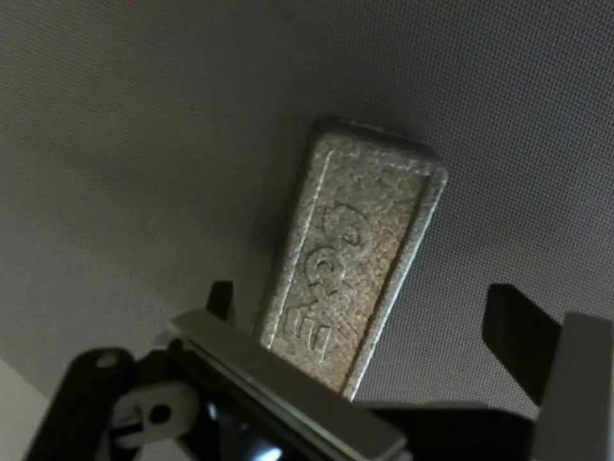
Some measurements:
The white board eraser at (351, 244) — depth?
Its depth is about 17.9 cm.

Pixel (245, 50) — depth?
Its depth is about 17.4 cm.

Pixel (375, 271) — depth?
Its depth is about 18.5 cm.

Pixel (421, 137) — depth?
Its depth is about 19.1 cm.

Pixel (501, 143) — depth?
Its depth is about 19.2 cm.

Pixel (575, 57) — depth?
Its depth is about 17.8 cm.

